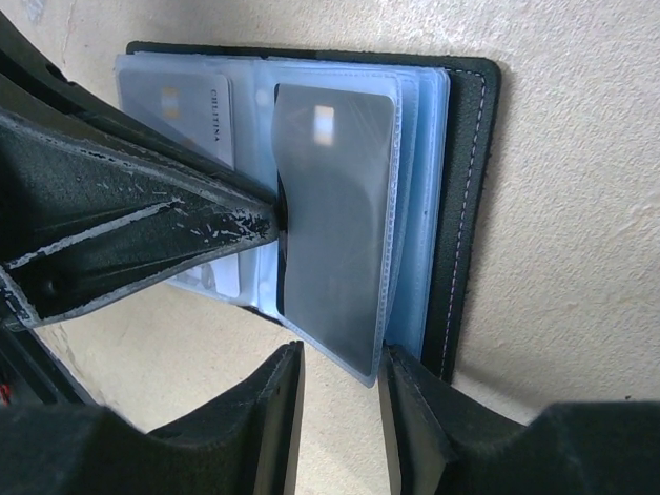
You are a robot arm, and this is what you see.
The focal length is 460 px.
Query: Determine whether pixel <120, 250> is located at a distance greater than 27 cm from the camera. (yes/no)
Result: no
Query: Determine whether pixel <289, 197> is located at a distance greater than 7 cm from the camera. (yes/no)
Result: yes
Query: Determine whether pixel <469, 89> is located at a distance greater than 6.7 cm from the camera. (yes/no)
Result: yes
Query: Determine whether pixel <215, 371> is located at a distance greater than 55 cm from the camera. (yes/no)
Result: no
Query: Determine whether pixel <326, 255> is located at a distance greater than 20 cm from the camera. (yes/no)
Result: no
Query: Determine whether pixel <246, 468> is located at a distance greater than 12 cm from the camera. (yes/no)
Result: no
